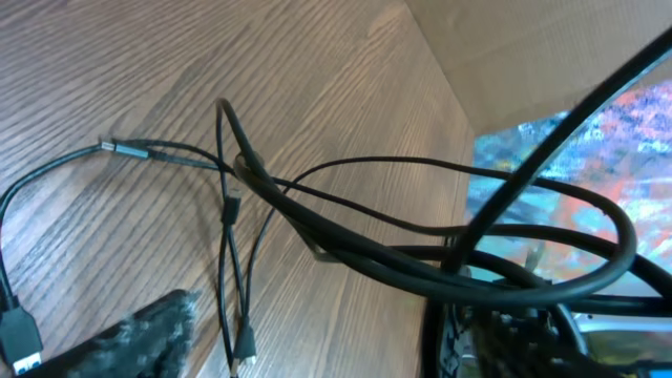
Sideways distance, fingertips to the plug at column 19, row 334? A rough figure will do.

18cm left

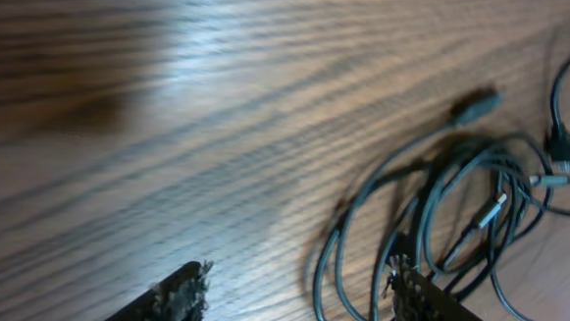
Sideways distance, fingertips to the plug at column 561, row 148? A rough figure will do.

20cm right

